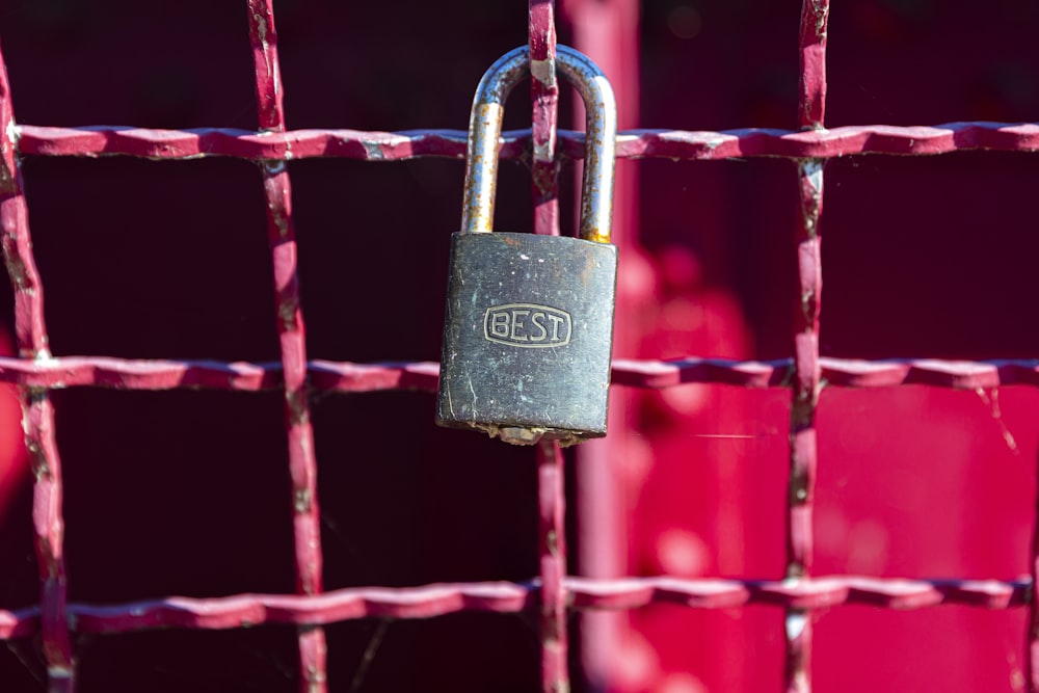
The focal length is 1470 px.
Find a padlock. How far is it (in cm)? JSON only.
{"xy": [533, 286], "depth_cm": 33.3}
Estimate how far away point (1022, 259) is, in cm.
43.2
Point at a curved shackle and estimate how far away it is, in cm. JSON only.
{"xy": [493, 133], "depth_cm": 34.1}
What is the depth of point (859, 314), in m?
0.439
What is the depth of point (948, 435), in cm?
44.1
